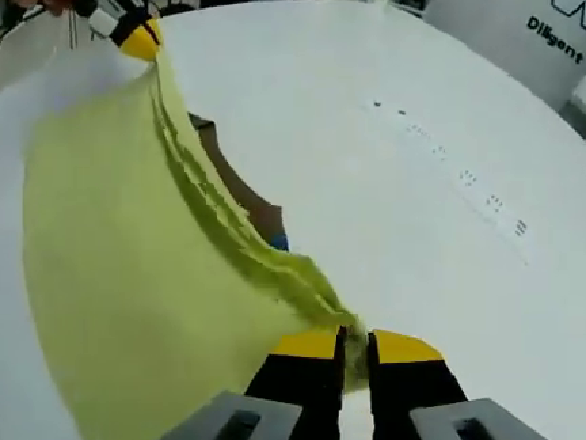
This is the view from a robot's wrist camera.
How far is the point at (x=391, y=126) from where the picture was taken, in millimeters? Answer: 303 mm.
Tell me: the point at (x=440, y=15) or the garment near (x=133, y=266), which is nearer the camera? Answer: The garment near (x=133, y=266).
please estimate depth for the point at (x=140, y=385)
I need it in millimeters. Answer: 135 mm.
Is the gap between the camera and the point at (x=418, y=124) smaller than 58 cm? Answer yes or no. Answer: Yes.
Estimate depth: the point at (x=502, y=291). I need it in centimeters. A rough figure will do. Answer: 20 cm.
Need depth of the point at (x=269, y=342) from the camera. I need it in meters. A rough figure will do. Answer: 0.15 m.
